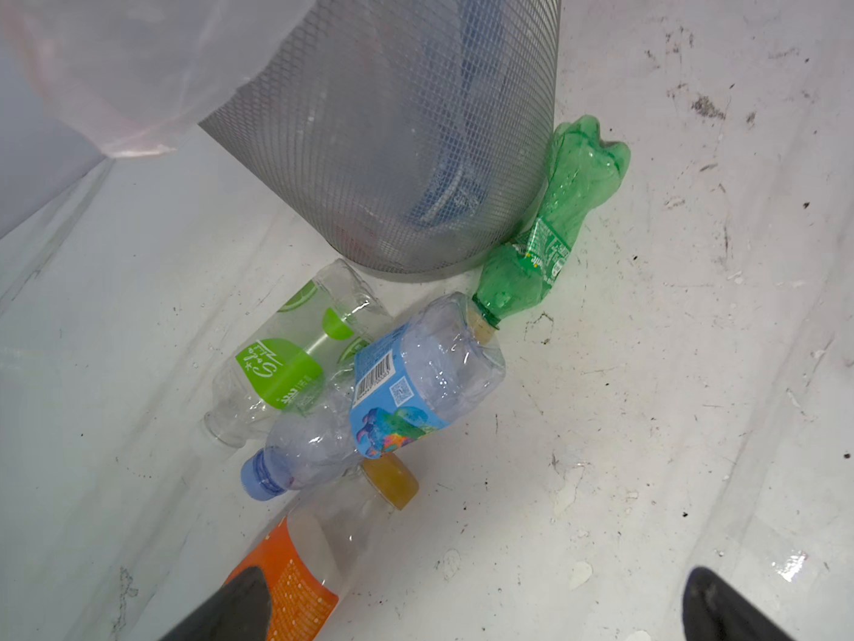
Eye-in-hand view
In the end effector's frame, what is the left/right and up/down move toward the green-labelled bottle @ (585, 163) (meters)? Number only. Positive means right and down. 0.070, -0.075
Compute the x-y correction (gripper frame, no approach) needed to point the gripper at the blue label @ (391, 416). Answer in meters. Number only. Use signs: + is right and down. -0.047, 0.041
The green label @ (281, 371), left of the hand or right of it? left
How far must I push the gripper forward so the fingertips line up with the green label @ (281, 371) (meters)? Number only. 0.182
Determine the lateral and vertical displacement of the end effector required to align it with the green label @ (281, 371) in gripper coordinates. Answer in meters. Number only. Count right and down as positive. -0.129, 0.042
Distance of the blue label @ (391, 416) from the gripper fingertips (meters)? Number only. 0.142
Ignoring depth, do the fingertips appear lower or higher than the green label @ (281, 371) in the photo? lower
